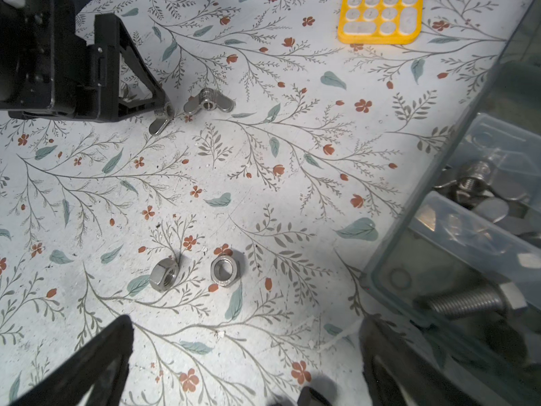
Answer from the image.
**In this view, is the bolt @ x=467, y=302 located to the right of the fingertips? True or false?**
True.

**Which way, right or left, should the organizer box @ x=426, y=267 be shifted to be centred horizontally in the image?**
Left.

